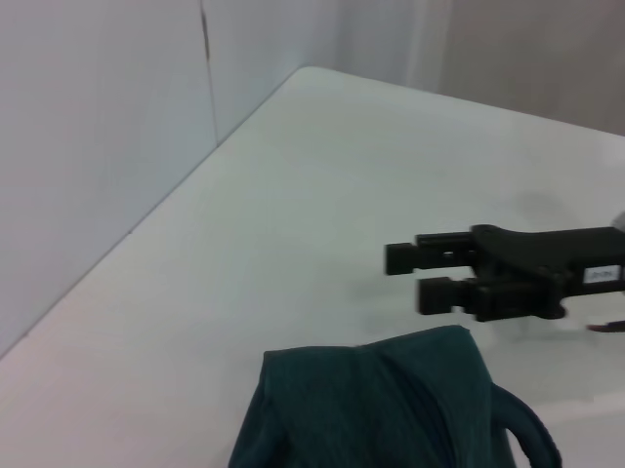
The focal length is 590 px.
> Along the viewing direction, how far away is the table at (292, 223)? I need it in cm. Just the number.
56.6
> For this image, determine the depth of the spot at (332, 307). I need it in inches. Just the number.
19.4
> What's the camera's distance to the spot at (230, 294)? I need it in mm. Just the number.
502
